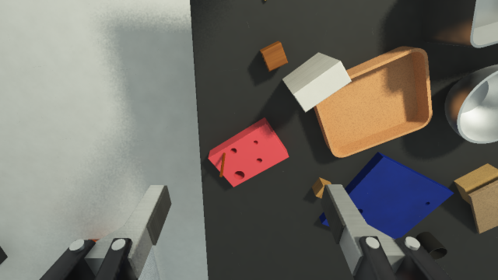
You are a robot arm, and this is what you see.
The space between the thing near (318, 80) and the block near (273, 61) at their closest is 2.0cm.
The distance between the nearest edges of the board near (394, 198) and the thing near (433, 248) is 5.3cm.
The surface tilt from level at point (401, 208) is 0 deg.
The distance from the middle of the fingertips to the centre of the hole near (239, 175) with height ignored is 14.6cm.
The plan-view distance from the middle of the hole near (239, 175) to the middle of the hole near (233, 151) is 4.8cm.
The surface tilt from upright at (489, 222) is 79 deg.
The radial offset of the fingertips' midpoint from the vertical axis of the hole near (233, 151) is 10.0cm.
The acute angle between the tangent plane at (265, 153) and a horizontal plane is 0 deg.
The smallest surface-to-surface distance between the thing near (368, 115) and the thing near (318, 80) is 1.0cm.
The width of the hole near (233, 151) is 1.0cm.
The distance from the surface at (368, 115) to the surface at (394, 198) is 18.0cm.
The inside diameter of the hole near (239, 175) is 1.8cm.
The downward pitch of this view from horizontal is 62 deg.
